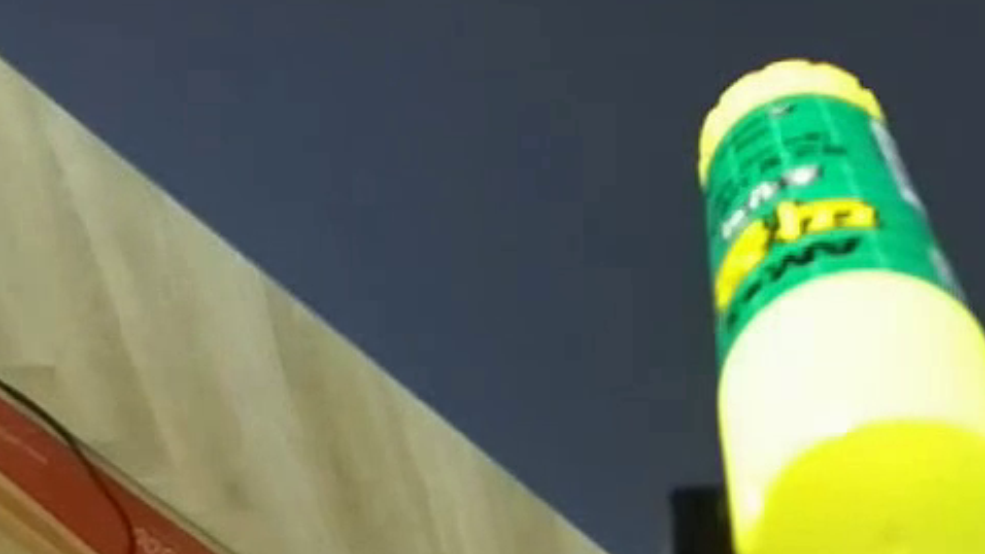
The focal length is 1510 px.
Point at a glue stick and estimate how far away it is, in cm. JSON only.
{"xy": [882, 501], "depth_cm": 14.1}
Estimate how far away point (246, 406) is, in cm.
152.8
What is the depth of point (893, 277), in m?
0.162
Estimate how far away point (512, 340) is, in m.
0.498
